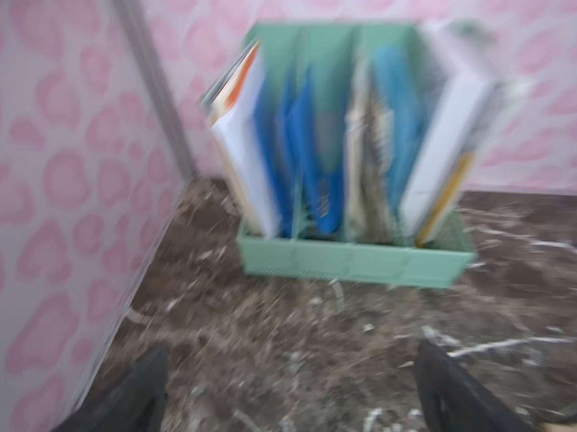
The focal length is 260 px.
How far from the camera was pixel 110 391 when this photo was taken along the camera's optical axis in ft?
0.230

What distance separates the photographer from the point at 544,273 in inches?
16.58

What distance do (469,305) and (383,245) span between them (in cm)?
15.9

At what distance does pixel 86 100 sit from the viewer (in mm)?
367

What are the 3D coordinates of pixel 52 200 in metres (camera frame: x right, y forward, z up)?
(-0.299, 0.331, 0.019)

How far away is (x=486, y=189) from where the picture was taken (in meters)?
0.546

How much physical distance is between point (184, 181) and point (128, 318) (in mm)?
299

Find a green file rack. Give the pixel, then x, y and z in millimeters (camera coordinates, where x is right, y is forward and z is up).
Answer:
[355, 259], at (97, 378, -60)

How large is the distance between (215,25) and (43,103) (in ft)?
0.874

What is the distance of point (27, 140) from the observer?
30.0 cm

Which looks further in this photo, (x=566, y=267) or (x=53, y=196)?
(x=566, y=267)

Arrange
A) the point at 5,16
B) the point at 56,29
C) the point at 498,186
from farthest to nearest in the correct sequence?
the point at 498,186 > the point at 56,29 > the point at 5,16

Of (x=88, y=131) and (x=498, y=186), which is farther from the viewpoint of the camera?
(x=498, y=186)

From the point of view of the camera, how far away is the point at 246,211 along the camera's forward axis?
0.349 meters

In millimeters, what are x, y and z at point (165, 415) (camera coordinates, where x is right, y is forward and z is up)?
(-151, 326, -230)

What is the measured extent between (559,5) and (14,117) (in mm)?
690

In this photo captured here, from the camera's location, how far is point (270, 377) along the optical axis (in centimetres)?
34.6

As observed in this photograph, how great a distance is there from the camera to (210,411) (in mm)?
326
